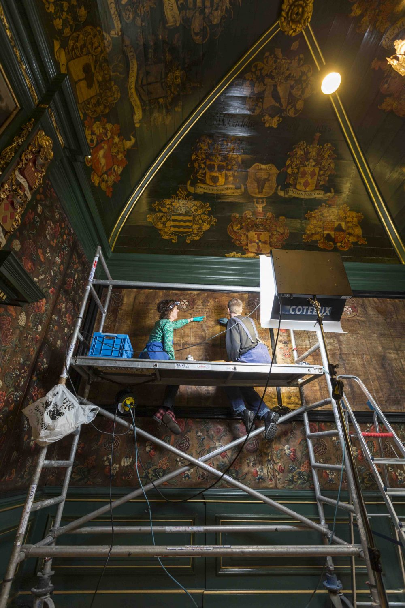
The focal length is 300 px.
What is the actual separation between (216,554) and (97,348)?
2116mm

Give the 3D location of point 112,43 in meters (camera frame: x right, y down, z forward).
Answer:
(-1.01, -2.93, 3.42)

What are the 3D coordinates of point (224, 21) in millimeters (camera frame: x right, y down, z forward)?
(328, -4122, 4438)

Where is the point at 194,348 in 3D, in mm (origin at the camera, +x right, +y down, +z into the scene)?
(-120, 644, 4371)

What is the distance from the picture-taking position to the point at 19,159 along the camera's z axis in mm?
2320

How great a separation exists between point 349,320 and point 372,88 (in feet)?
12.4

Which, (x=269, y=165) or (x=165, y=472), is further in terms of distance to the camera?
(x=269, y=165)

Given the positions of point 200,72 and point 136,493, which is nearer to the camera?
point 136,493

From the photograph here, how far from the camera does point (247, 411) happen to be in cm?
344

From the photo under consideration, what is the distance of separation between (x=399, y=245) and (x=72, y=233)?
541 centimetres

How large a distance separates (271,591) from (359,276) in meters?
4.46

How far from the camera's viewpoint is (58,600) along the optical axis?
2893mm

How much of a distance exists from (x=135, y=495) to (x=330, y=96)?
253 inches

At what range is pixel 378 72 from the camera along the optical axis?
4742 millimetres

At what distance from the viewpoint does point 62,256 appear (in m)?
3.51

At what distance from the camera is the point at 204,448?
367 cm

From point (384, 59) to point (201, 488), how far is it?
656 cm

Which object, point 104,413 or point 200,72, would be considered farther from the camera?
point 200,72

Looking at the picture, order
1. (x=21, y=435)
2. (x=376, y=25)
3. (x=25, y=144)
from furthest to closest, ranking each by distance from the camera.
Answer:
(x=376, y=25) > (x=21, y=435) > (x=25, y=144)

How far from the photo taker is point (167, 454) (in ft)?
12.0

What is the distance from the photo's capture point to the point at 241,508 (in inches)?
133

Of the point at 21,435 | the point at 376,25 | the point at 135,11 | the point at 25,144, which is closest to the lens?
the point at 25,144

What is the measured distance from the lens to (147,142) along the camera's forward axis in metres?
4.88
